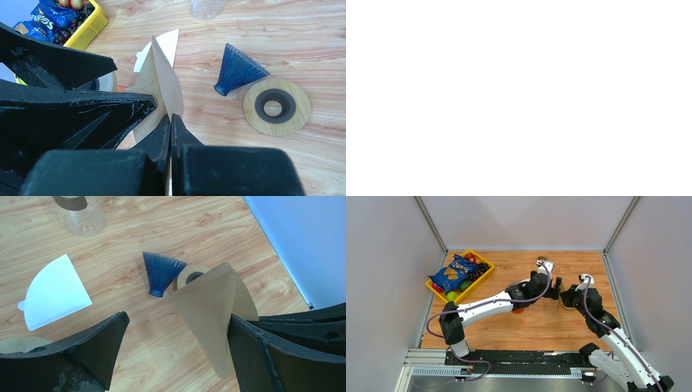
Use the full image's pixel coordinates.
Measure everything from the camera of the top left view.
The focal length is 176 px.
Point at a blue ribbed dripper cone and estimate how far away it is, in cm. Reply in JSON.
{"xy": [237, 71], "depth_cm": 30.9}
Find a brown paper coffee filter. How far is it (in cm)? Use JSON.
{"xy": [161, 84], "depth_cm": 13.3}
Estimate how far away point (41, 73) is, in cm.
15.7
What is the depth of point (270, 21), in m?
0.359
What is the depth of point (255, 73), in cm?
29.6
